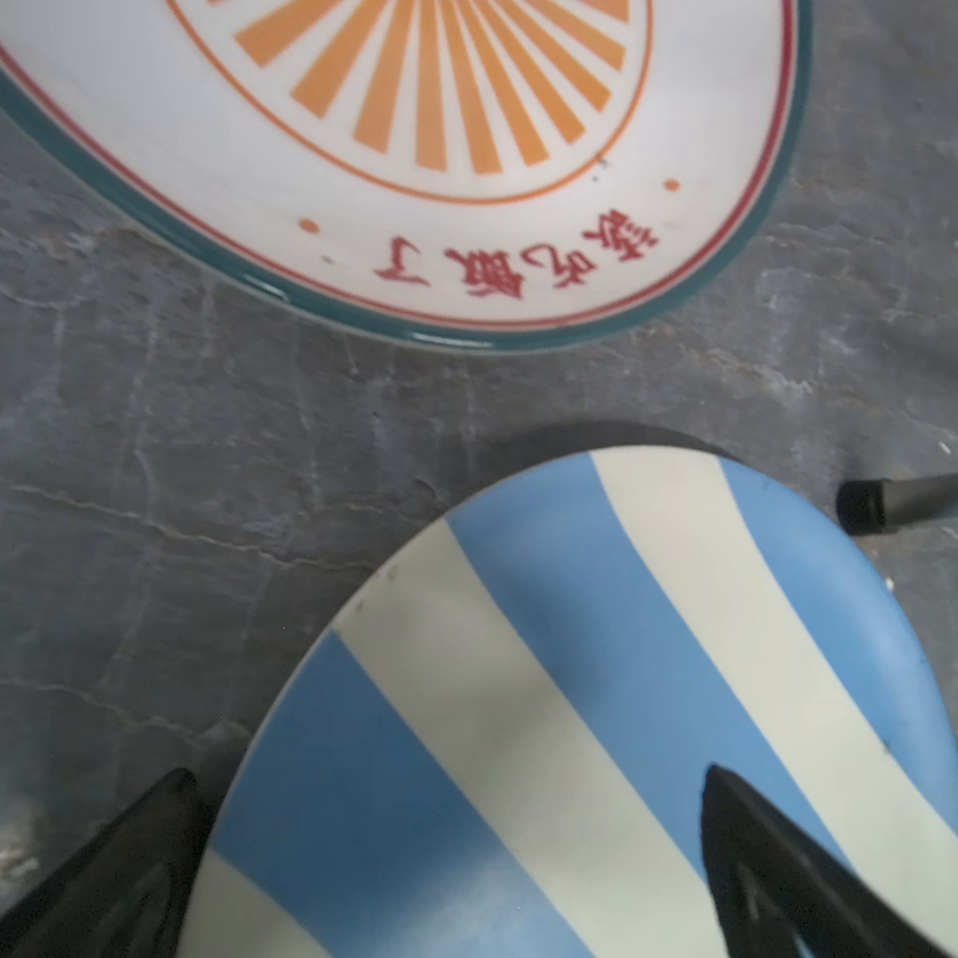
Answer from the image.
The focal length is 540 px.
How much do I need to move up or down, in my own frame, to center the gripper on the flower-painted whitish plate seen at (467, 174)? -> 9.2 centimetres up.
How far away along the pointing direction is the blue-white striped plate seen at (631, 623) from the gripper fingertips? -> 3.7 centimetres.
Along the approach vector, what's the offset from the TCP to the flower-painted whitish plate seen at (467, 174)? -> 7.6 centimetres.
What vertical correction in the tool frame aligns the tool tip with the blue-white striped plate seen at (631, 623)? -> 0.5 centimetres up.
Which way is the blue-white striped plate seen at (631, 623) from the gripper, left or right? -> Right.
